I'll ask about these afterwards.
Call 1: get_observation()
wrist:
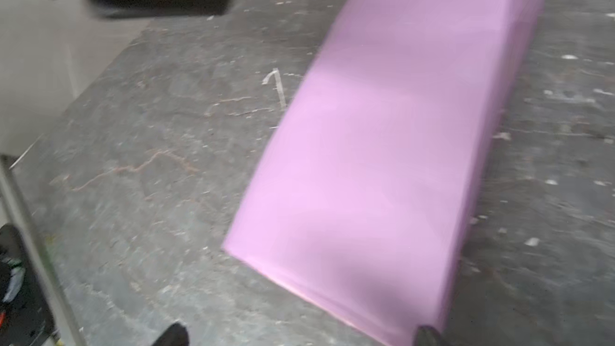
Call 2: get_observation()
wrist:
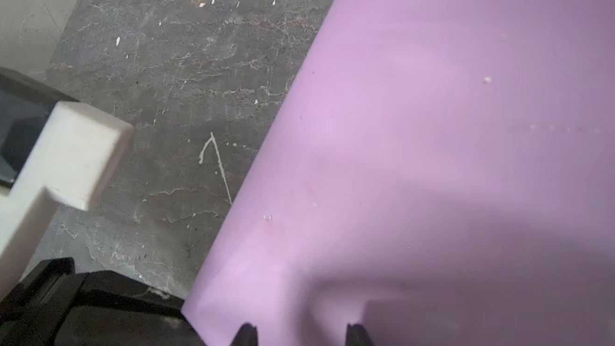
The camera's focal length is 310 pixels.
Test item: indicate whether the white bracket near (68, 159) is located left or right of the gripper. Left.
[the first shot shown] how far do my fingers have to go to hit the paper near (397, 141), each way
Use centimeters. Right 5.9 cm, up 1.2 cm, forward 11.0 cm.
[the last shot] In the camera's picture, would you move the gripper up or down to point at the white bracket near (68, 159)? Up.
